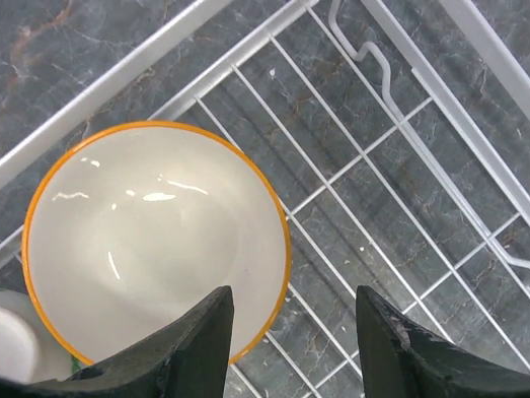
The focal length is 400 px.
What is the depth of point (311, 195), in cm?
26.7
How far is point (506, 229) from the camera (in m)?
0.27
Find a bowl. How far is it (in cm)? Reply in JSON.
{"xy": [154, 213], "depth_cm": 17.7}
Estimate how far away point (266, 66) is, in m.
0.26
